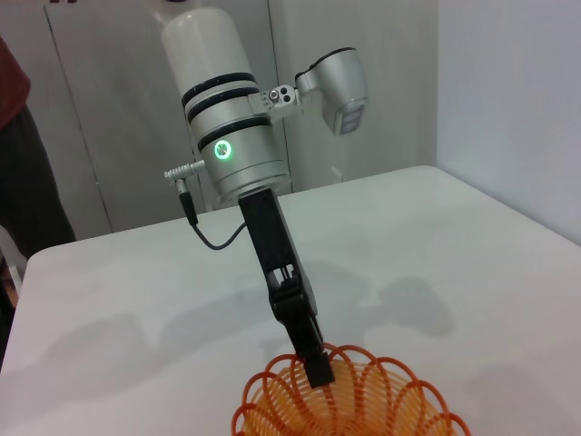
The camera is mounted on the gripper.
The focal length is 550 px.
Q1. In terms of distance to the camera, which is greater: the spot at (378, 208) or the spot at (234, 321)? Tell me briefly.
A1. The spot at (378, 208), it's more distant.

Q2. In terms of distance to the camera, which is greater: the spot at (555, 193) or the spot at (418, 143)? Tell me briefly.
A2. The spot at (418, 143), it's more distant.

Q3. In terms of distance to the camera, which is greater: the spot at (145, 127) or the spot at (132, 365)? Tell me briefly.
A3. The spot at (145, 127), it's more distant.

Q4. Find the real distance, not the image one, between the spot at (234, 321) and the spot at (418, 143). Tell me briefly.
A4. roughly 717 mm

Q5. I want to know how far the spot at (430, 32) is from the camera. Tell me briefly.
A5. Maybe 1006 mm.

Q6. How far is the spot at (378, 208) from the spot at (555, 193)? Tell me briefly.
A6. About 214 mm.

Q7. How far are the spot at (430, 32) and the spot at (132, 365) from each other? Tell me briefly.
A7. Somewhere around 798 mm.

